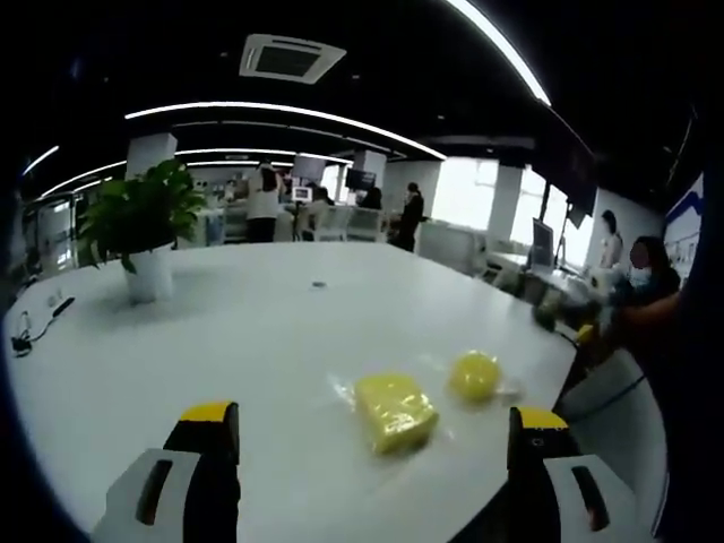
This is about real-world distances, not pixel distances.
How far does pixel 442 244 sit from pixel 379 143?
4.61 meters

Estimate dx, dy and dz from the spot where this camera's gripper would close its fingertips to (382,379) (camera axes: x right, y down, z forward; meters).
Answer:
(0.013, 0.051, 0.150)

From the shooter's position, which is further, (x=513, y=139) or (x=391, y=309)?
(x=513, y=139)

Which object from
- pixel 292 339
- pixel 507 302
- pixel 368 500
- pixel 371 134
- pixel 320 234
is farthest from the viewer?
pixel 371 134

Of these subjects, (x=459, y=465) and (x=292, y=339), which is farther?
(x=292, y=339)

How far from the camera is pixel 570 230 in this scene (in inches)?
113.00

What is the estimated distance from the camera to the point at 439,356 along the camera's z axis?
40.5 cm

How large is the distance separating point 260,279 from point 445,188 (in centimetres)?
536.0

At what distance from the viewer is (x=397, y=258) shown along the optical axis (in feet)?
3.49

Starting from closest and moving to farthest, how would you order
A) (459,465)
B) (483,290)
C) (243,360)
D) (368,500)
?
1. (368,500)
2. (459,465)
3. (243,360)
4. (483,290)

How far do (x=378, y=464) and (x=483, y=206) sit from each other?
16.730 feet

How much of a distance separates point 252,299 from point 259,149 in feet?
20.71

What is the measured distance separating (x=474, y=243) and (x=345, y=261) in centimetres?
114.4

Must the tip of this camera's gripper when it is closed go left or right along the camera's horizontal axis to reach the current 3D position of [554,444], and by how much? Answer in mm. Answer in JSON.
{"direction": "right", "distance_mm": 74}

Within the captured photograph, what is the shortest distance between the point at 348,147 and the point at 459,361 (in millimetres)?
6870

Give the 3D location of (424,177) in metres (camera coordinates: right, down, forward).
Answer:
(1.246, -2.902, 5.338)

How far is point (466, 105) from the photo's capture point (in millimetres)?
2470

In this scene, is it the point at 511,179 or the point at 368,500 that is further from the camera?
the point at 511,179

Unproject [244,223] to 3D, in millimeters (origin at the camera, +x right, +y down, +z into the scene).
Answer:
(-1631, -893, 2608)

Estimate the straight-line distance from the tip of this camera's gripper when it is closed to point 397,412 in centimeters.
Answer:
13.3

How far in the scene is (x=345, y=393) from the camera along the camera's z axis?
0.963 ft

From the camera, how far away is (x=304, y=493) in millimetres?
155

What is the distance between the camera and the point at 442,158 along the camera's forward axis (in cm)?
468.9

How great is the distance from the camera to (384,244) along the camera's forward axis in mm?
1342

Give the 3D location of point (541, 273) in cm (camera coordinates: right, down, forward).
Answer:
(73.4, -9.3, 86.6)

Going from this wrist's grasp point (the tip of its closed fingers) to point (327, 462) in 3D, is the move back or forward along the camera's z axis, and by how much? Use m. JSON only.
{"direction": "forward", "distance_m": 0.071}

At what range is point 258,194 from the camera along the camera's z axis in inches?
88.46
